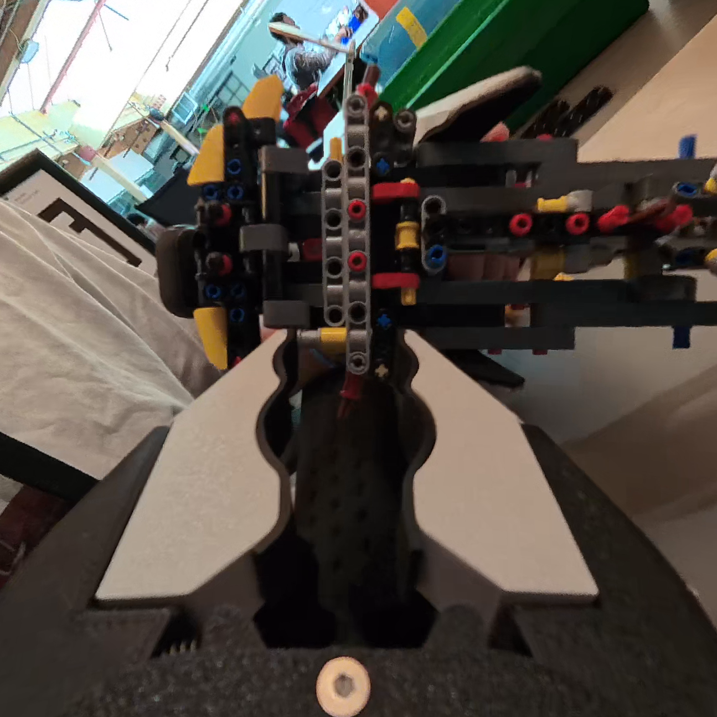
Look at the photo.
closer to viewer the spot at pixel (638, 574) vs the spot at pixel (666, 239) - The spot at pixel (638, 574)
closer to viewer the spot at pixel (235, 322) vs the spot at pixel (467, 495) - The spot at pixel (467, 495)
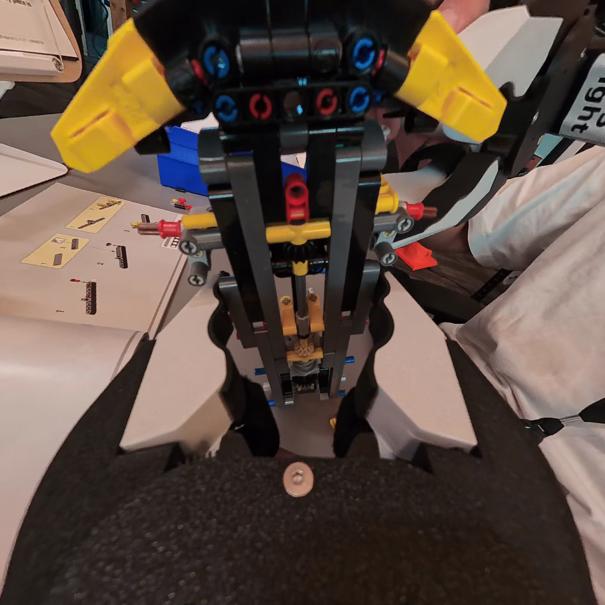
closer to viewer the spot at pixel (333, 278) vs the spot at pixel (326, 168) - The spot at pixel (326, 168)
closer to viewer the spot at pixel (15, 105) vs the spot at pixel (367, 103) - The spot at pixel (367, 103)
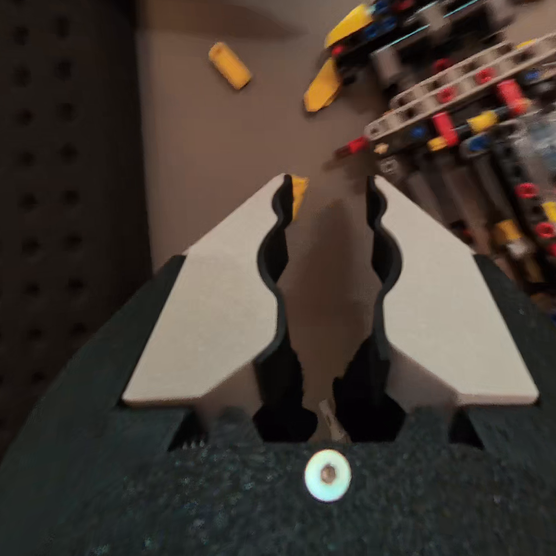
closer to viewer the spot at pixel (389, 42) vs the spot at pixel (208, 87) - The spot at pixel (389, 42)
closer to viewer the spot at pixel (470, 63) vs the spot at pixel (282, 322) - The spot at pixel (282, 322)
